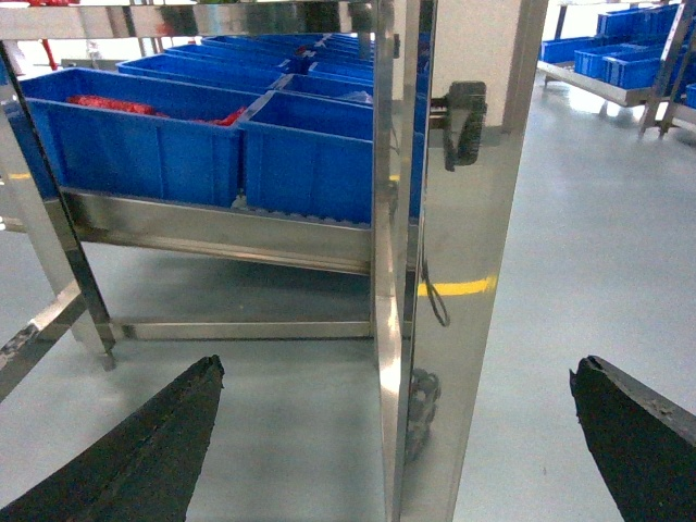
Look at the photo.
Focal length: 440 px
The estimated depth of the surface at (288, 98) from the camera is 108 cm.
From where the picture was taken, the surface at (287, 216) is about 86 cm away.
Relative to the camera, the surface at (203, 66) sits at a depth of 140 cm.
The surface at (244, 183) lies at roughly 88 cm from the camera.
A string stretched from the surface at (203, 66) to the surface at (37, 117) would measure 74 cm.
